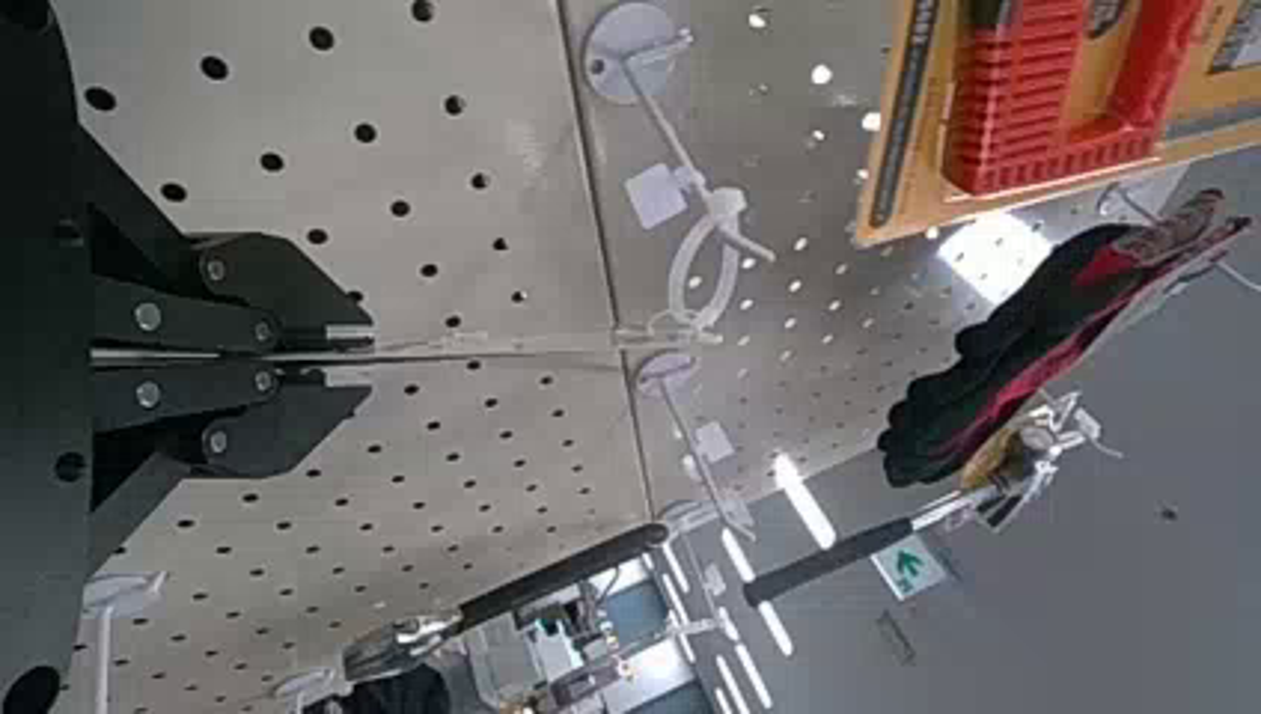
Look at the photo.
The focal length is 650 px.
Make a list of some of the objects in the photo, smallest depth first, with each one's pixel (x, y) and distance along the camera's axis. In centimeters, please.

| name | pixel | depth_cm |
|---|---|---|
| packaged red tool | [988, 105] | 16.9 |
| white pegboard hook | [631, 52] | 21.4 |
| white pegboard hook | [108, 596] | 29.7 |
| white pegboard hook | [661, 376] | 34.7 |

